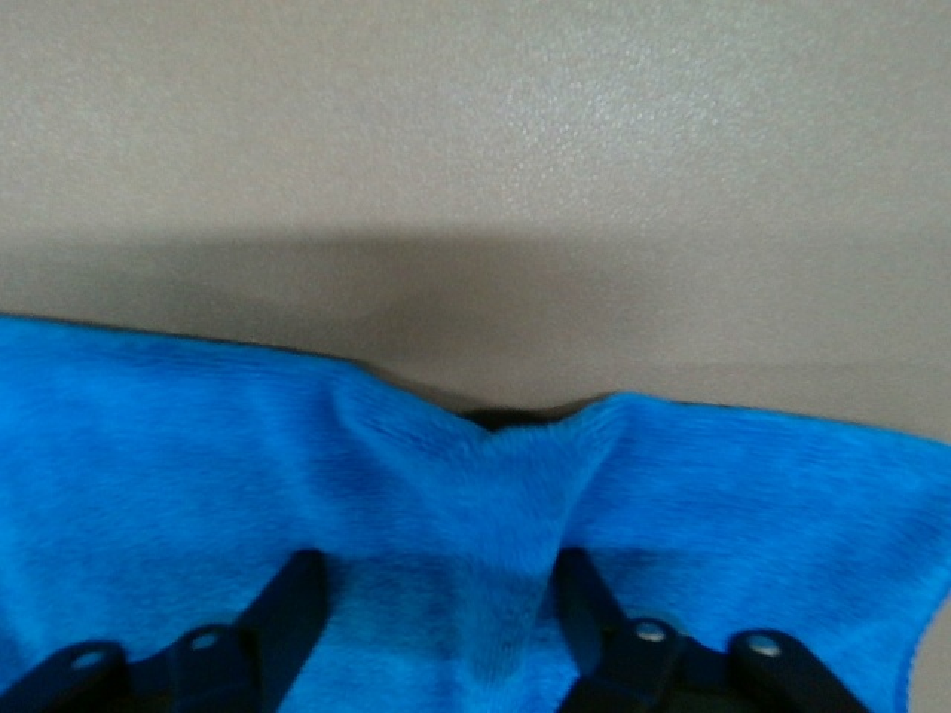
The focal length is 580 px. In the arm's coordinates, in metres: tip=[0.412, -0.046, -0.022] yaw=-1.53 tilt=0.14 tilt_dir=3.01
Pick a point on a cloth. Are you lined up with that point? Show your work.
Cloth: at (170, 464)
Spot straight below the gripper: (441, 568)
Error right in the picture ≈ -0.064 m
Error up in the picture ≈ 0.041 m
Picture right, in the arm's axes = (cos(yaw), sin(yaw)) = (cos(-1.53), sin(-1.53)) = (0.041, -0.999)
Picture up, in the arm's axes = (-sin(yaw), cos(yaw)) = (0.999, 0.041)
Move = error right * picture right + error up * picture up = -0.064 * (0.041, -0.999) + 0.041 * (0.999, 0.041) = (0.038, 0.066) m
Target = tip + move = (0.412, -0.046) + (0.038, 0.066) = (0.450, 0.020) m
Length of the move = sqrt(0.038^2 + 0.066^2) = 0.076 m
Lined up (within 0.02 m)? 0.076 >= 0.02, so no
